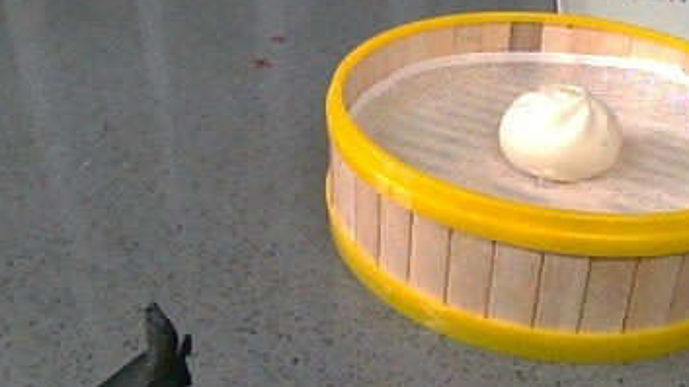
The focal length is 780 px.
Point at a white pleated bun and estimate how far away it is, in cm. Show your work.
Pixel: (561, 133)
Opposite edges: (498, 133), (621, 133)
Apparent size = 621 − 498 = 123 px
True size ≈ 5.7 cm
Depth = focal length × true size ÷ apparent size = 780 × 5.7 ÷ 123 = 36.1 cm
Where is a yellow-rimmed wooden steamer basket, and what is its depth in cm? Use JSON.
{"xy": [563, 282], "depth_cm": 28.0}
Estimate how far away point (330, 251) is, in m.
0.35
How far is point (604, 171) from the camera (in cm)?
36.1
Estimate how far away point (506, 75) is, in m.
0.45
